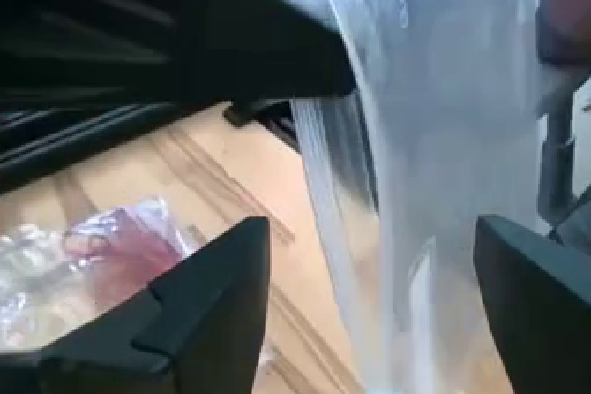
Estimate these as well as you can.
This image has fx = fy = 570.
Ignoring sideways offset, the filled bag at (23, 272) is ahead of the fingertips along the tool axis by 186 millimetres.
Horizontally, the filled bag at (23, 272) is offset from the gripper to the left.
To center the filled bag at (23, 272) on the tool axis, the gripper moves 186 millimetres left and 125 millimetres down.
